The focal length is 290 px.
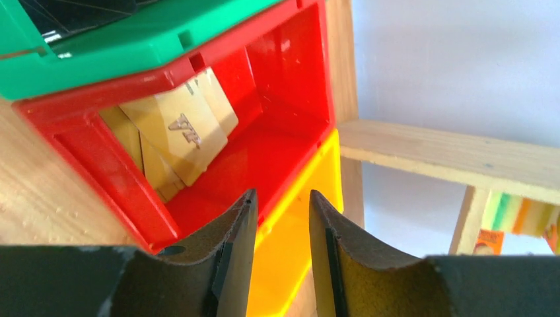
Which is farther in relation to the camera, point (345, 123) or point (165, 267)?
point (345, 123)

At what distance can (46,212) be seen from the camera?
0.514 feet

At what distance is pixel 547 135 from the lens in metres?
0.411

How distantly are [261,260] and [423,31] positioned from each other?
1.275ft

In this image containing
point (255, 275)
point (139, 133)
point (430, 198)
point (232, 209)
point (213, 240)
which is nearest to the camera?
point (213, 240)

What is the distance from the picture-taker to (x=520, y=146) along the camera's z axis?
1.279ft

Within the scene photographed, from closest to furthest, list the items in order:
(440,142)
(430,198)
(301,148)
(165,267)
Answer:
(165,267)
(301,148)
(440,142)
(430,198)

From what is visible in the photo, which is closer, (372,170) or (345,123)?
(345,123)

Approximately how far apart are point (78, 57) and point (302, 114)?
18.7 centimetres

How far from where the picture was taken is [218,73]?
0.233 meters

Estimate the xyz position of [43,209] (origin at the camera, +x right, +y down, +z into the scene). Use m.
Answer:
(-0.133, 0.026, 0.155)

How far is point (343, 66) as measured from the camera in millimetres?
435

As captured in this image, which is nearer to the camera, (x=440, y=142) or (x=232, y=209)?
(x=232, y=209)

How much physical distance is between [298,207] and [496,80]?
0.342m

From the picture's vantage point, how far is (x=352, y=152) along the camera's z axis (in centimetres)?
34.3

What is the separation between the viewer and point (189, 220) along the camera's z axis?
20.0cm

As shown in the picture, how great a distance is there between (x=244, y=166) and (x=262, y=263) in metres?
0.122

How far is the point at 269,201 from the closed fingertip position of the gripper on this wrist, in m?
0.054

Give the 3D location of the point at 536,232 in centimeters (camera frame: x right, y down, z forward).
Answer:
(28.8, 8.2, 32.3)

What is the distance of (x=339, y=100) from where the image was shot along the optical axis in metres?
0.451

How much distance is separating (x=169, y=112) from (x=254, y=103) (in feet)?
0.318

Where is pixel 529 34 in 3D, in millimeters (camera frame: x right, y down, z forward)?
(306, -160, 354)

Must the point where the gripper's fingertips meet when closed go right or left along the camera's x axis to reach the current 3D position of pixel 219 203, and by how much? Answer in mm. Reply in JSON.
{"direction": "left", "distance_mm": 46}

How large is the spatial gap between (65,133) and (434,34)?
456mm

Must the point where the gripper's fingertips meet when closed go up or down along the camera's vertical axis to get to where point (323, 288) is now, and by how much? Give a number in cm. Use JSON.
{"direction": "down", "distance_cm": 2.3}

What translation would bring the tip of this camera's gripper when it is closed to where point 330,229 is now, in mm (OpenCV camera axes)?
(16, 4, -58)

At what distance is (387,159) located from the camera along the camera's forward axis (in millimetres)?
320
